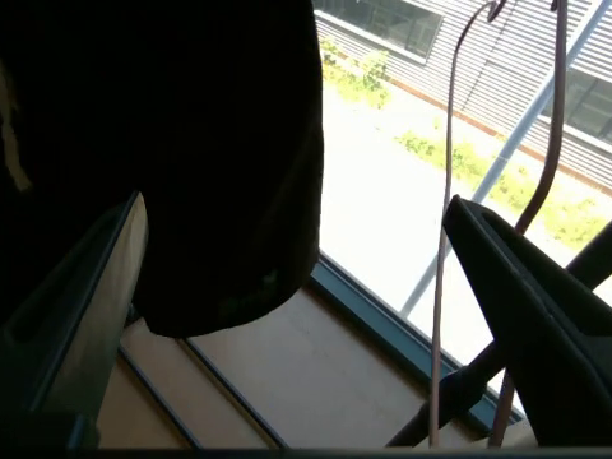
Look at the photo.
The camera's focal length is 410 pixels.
The depth of point <372, 393> is 1.173 m.
From where the picture was taken, point <212, 400> is about 1.081 m away.
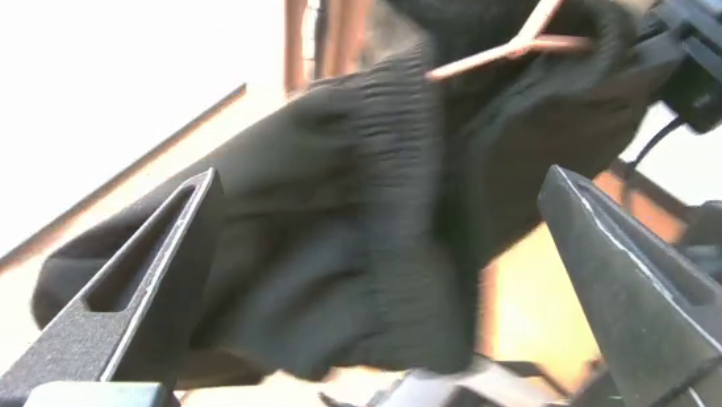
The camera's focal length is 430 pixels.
The depth of point <232, 111> is 1.438 m.
From where the picture was taken, point <329, 46> is about 1.244 m away.
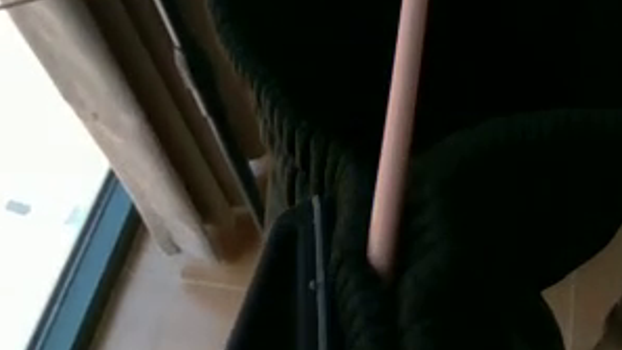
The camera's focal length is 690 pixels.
The depth of point <135, 11> is 1.035 m.
From where the picture was taken, point <74, 38> is about 0.943 m away.
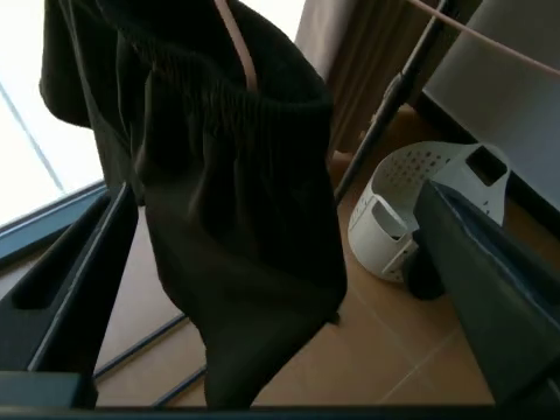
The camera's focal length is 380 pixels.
The depth of point <412, 187> is 1.416 m.
From where the picture was taken, point <336, 386> is about 1.142 m away.
